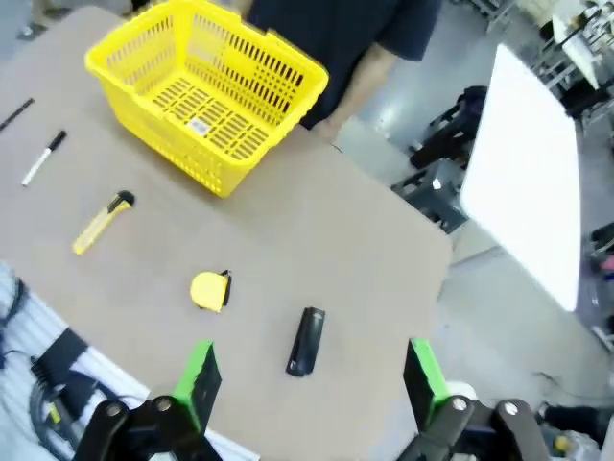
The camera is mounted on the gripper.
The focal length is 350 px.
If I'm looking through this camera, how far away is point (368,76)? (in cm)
62.2 cm
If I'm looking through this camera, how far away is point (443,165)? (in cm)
127.6 cm
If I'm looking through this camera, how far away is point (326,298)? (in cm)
59.9 cm
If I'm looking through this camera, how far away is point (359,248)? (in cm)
63.6 cm
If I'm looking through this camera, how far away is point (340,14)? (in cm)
50.1 cm
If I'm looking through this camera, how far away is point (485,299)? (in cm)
160.1 cm
